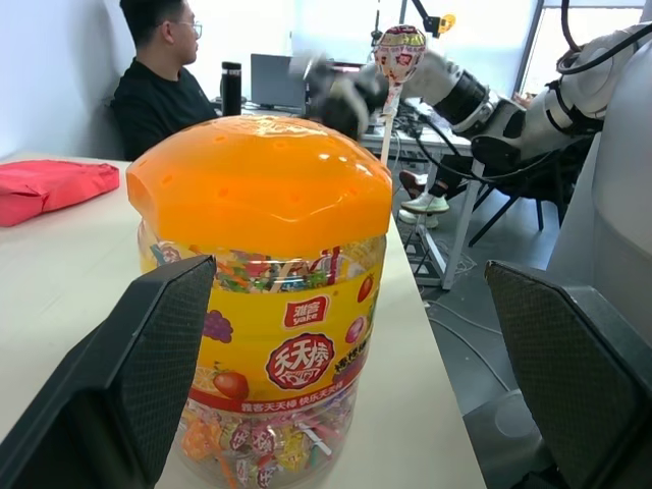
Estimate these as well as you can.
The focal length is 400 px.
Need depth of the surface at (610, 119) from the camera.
33.2 cm
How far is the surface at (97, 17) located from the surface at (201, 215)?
122.6 cm
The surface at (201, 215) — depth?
14.4 cm
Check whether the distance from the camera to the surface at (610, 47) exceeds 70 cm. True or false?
false
